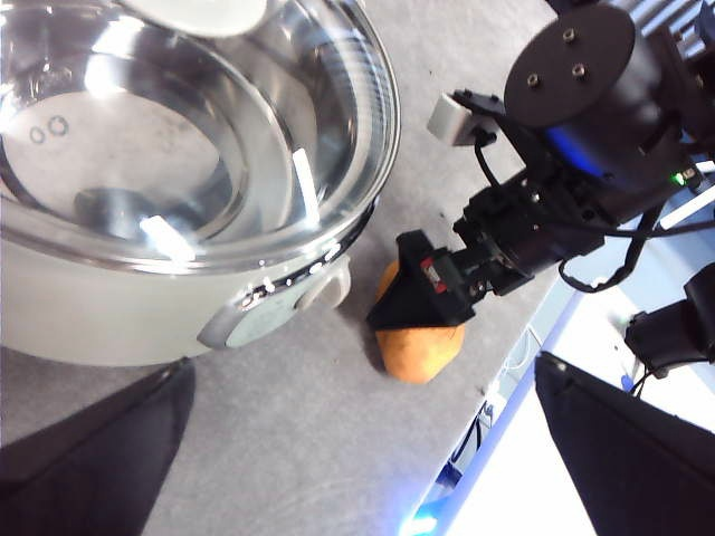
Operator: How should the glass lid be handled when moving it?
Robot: Hold it securely and set it down gently, since glass can crack or break if it is dropped or knocked.
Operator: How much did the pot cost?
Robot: The photo doesn't show the pot's price, so I can't tell.
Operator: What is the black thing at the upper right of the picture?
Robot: A robot arm with a gripper
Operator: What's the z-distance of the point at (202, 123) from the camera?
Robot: around 34.3 cm
